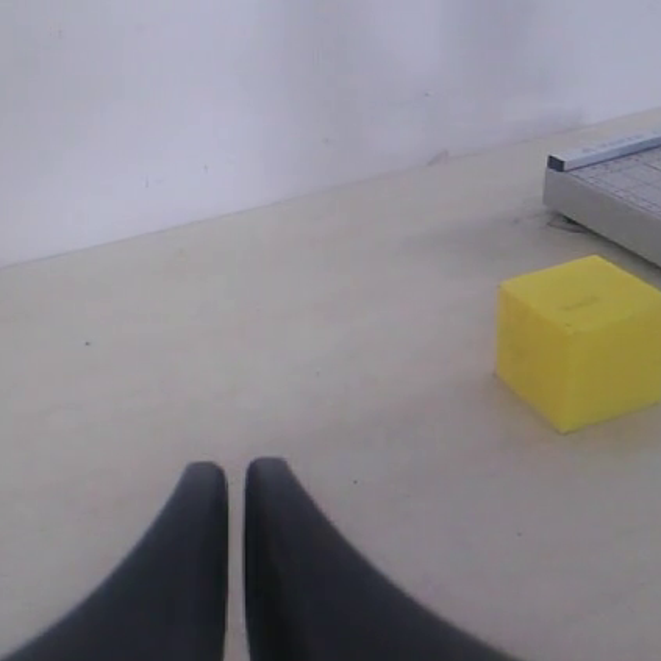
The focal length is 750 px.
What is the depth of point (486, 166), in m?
0.692
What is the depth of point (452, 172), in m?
0.692
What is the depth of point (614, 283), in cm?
38.9
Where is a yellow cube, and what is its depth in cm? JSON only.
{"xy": [586, 332], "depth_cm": 35.8}
